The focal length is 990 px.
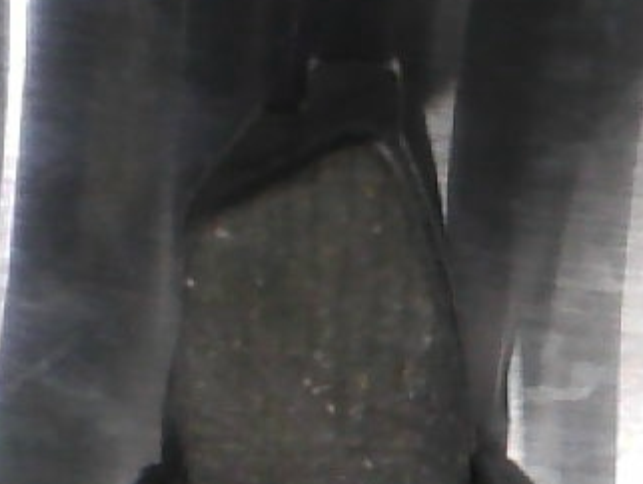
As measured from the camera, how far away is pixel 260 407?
0.103m

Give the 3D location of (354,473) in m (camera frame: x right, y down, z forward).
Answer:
(0.003, 0.024, 0.103)

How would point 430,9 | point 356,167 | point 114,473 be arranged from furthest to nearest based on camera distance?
1. point 114,473
2. point 430,9
3. point 356,167

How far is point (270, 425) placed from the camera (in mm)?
103

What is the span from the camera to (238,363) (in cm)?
10.3

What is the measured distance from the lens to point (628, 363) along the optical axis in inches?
5.80

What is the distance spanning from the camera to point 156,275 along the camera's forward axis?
0.145 meters

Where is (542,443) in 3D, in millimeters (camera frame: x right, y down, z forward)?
(34, 31, 151)

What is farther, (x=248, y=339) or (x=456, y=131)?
(x=456, y=131)

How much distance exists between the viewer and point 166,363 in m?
0.148

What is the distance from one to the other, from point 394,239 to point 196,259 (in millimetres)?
20

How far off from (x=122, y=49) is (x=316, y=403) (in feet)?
0.201

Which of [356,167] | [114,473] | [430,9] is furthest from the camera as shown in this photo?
[114,473]

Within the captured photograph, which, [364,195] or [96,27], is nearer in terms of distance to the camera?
[364,195]

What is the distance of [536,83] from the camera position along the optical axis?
0.136m

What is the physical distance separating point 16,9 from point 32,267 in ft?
0.120

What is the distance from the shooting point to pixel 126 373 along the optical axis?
0.149 metres

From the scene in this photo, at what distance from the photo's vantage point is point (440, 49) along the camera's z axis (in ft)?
0.442

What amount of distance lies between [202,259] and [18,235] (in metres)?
0.055

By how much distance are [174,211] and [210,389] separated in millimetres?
45

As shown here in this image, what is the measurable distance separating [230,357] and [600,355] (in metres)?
0.068

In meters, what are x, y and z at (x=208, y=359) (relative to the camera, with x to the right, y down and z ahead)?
(-0.012, 0.012, 0.103)
